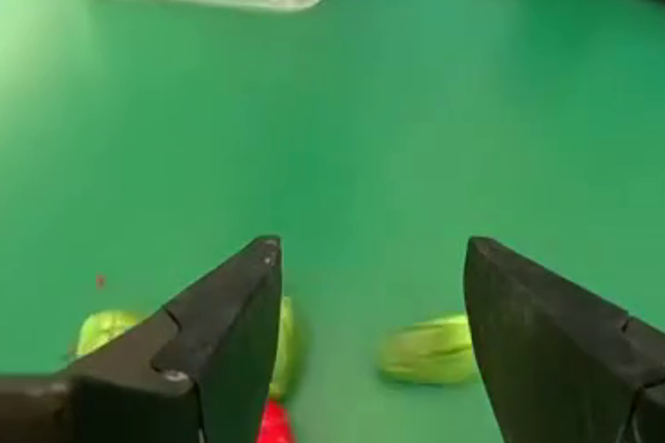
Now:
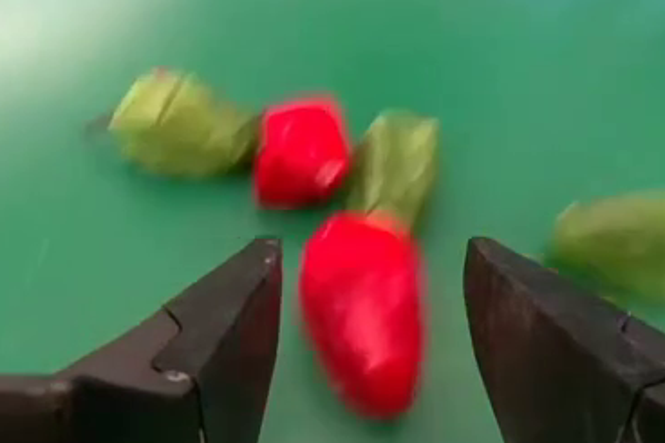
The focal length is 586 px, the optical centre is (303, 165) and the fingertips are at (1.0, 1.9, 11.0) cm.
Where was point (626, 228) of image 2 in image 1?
[417, 352]
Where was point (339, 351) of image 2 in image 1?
out of view
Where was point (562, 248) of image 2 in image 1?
[384, 370]
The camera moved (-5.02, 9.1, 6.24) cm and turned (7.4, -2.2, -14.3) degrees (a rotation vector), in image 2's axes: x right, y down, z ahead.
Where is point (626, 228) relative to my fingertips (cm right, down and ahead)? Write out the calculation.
Same point in image 1: (417, 352)
Lens distortion: small
With the camera's turn undone = (417, 352) rotated by (-7.4, 2.2, 14.3) degrees = (384, 468)
Shift in x = 384 - 626 = -242 px
Pixels from centre = 384 - 303 = 81 px
Depth = (focal length * move right - pixels from centre * move ahead) / shift = (586 * (-5.02) - 81 * 6.24) / (-242) = (-2941.72 - 505.44) / (-242) = -3447.16 / (-242) = 14.2 cm
Right of the camera = (x - centre x) * depth / focal length = (626 - 303) * 14.2 / 586 = 7.8 cm
Down from the camera = (y - centre y) * depth / focal length = (228 - 165) * 14.2 / 586 = 1.5 cm
From the fingertips = (right, down, depth) - fingertips = (7.8, 1.5, 14.2) - (1.0, 1.9, 11.0) = (6.8, -0.4, 3.2) cm
Between the fingers? no
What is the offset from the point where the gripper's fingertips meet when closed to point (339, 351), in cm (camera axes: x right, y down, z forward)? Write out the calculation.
Same point in image 1: out of view, so can't triangulate
Depth: about 11.6 cm
Right of the camera = (x - centre x) * depth / focal length = (339 - 303) * 11.6 / 586 = 0.7 cm
Down from the camera = (y - centre y) * depth / focal length = (351 - 165) * 11.6 / 586 = 3.7 cm
From the fingertips = (right, down, depth) - fingertips = (0.7, 3.7, 11.6) - (1.0, 1.9, 11.0) = (-0.3, 1.8, 0.6) cm
Between the fingers? no
